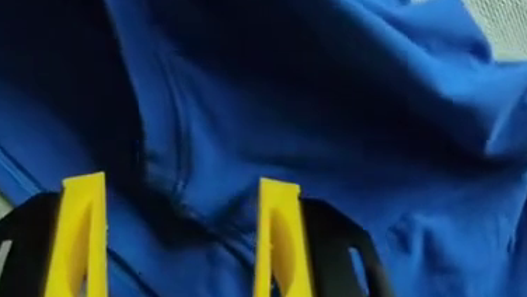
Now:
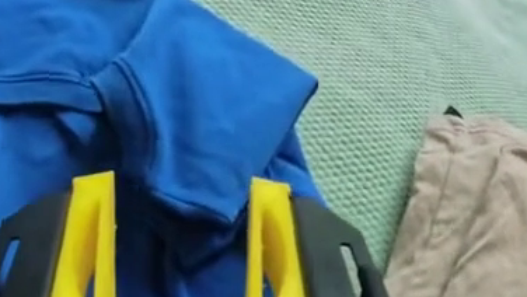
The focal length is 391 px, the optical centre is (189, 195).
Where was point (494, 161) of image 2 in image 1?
out of view
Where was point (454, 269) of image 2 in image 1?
out of view
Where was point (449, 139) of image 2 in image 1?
out of view
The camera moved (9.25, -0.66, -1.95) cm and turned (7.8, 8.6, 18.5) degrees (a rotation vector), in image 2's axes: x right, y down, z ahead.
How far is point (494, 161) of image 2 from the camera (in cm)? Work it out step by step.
In image 1: out of view, so can't triangulate
Depth: about 24.0 cm
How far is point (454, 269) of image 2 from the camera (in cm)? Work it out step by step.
In image 1: out of view, so can't triangulate
Depth: about 21.7 cm
